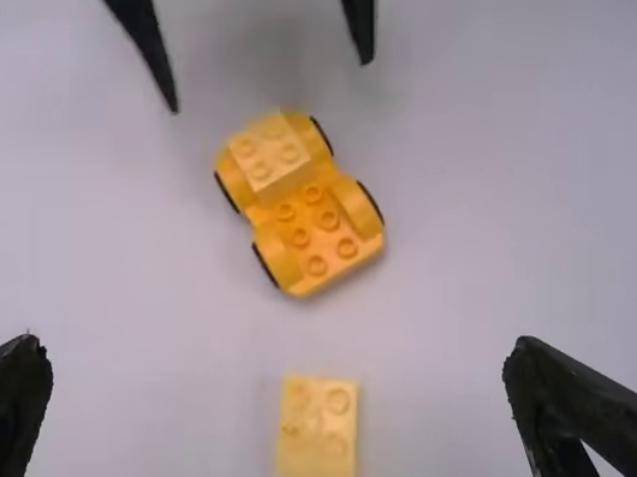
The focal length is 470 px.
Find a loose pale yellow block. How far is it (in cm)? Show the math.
Location: (317, 429)
Edge pixels: (280, 426), (359, 428)
Apparent span = √((359 − 280)² + (428 − 426)²) = 79 px
Physical span ≈ 3.3 cm
Depth = focal length × physical span / apparent span = 470 × 3.3 / 79 = 19.6 cm
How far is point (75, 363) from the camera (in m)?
0.249
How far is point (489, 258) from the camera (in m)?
0.217
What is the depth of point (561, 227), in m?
0.214
